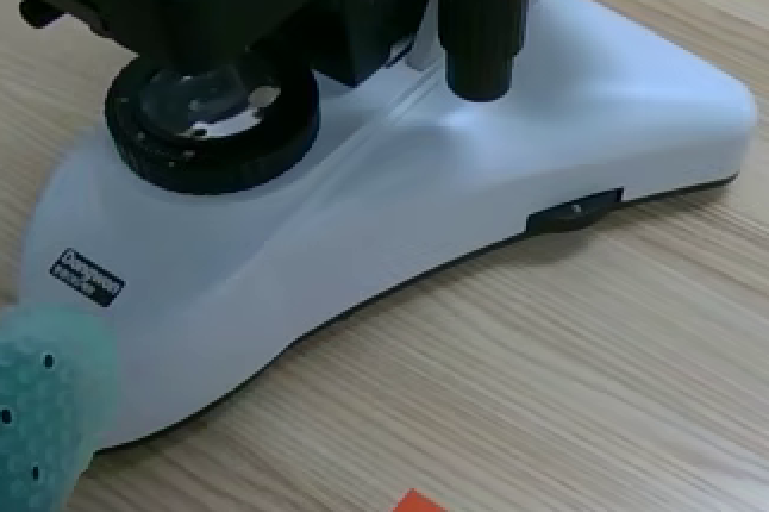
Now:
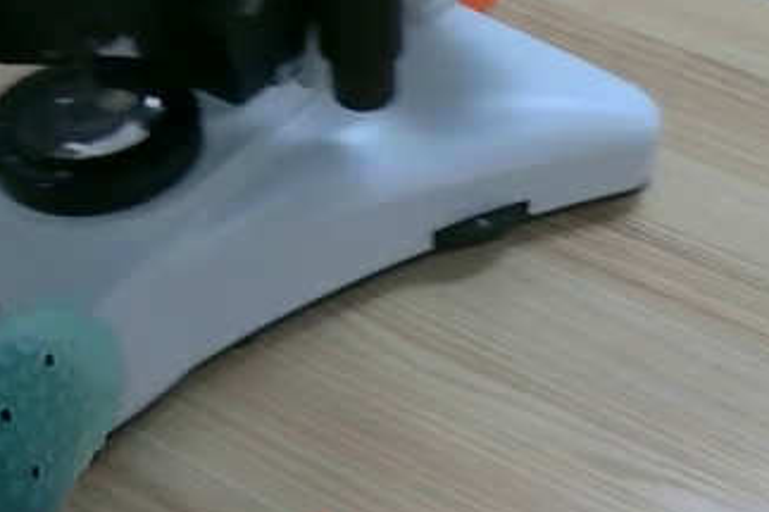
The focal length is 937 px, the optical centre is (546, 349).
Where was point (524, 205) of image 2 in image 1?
[619, 193]
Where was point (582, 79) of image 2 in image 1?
[681, 68]
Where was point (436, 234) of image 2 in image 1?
[530, 218]
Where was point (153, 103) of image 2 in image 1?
[272, 83]
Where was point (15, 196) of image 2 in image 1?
[138, 171]
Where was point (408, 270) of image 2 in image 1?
[500, 251]
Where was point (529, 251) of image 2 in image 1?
[618, 237]
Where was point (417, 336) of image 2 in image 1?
[508, 319]
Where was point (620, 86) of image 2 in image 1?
[717, 76]
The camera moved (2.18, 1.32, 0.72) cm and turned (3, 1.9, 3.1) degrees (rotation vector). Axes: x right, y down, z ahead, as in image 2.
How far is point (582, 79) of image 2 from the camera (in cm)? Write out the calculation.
Match in image 1: (681, 68)
Lens distortion: small
Corrected for the turn = (681, 68) rotated by (-3, -1.9, -3.1) degrees = (634, 116)
Parallax in x = 634 - 582 = 52 px
Pixels from centre = 634 - 546 = 88 px
Depth = (focal length * move right - pixels from centre * move ahead) / parallax = (937 * 2.18 - 88 * 0.72) / 52 = (2042.66 - 63.36) / 52 = 1979.3 / 52 = 38.1 cm
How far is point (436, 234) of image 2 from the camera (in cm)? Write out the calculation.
Match in image 1: (530, 218)
Lens distortion: small
Corrected for the turn = (530, 218) rotated by (-3, -1.9, -3.1) degrees = (493, 269)
Parallax in x = 493 - 436 = 57 px
Pixels from centre = 493 - 546 = -53 px
Depth = (focal length * move right - pixels from centre * move ahead) / parallax = (937 * 2.18 - (-53) * 0.72) / 57 = (2042.66 - (-38.16)) / 57 = 2080.82 / 57 = 36.5 cm
